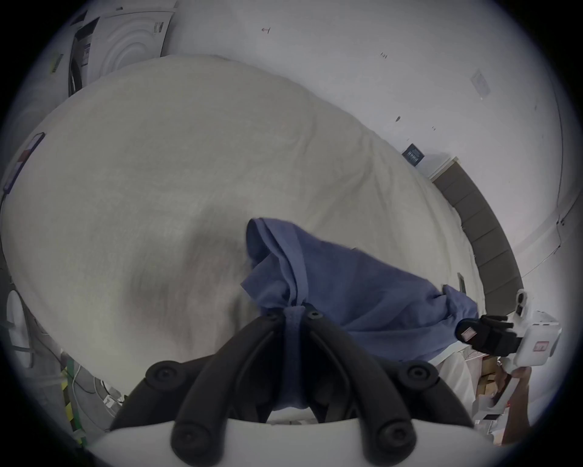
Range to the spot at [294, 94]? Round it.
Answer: Roughly 0.50 m from the viewpoint.
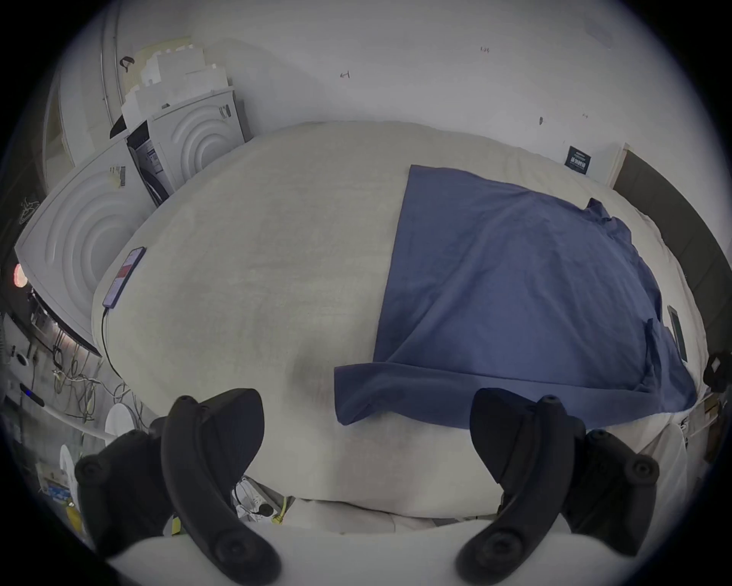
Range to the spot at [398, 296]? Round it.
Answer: Roughly 0.22 m from the viewpoint.
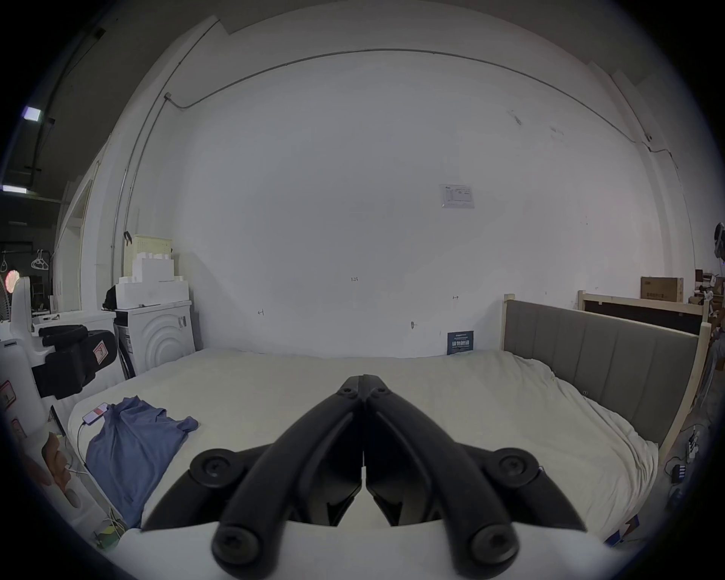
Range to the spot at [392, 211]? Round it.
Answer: Roughly 1.24 m from the viewpoint.
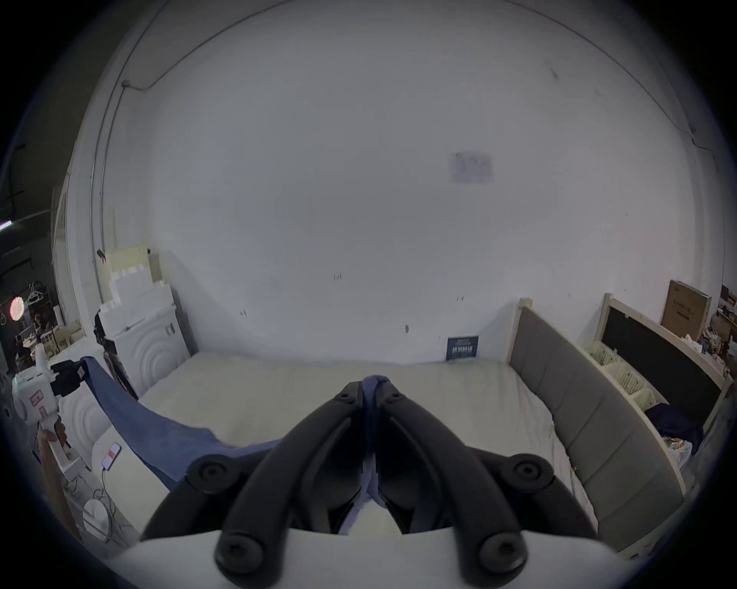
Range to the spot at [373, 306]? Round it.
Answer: Roughly 1.10 m from the viewpoint.
